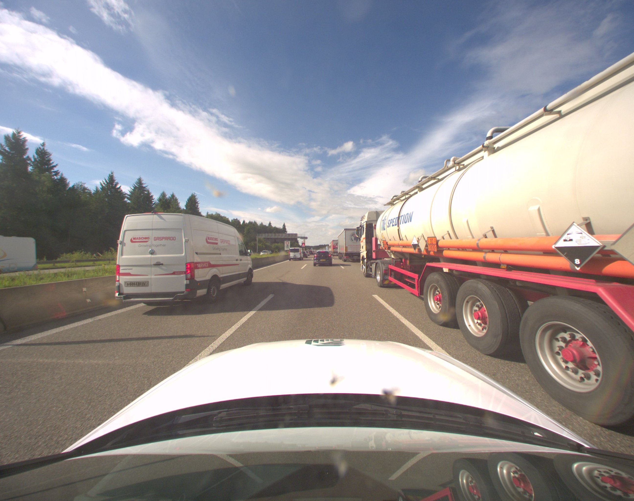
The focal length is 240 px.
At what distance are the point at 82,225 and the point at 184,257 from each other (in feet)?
245

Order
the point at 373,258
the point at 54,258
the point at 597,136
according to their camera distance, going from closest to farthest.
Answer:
the point at 597,136
the point at 373,258
the point at 54,258

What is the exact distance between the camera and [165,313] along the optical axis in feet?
19.0

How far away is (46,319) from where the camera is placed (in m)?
5.57

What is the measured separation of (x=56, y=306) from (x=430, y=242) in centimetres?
902

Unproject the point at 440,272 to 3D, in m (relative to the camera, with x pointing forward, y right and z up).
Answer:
(4.77, 2.40, -0.46)

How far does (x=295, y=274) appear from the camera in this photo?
49.6 feet

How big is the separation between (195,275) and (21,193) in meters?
66.3

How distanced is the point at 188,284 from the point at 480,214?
6162 millimetres

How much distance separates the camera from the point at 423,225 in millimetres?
5757

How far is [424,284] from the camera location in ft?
17.1

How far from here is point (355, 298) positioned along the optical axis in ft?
24.5

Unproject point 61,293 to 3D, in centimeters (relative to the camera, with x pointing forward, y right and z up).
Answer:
(609, -667, -114)

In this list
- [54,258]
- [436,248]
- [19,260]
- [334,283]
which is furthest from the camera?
[54,258]

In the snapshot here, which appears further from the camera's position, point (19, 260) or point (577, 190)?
point (19, 260)

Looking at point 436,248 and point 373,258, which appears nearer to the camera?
point 436,248

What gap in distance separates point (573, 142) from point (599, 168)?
0.45 metres

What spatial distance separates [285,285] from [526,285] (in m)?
8.69

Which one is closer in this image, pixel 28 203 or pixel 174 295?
pixel 174 295

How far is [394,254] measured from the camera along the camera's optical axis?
9937mm

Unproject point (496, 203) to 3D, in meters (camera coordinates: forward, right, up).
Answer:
(3.31, 2.44, 0.63)

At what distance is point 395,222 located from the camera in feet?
25.9

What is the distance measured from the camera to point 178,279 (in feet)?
18.3
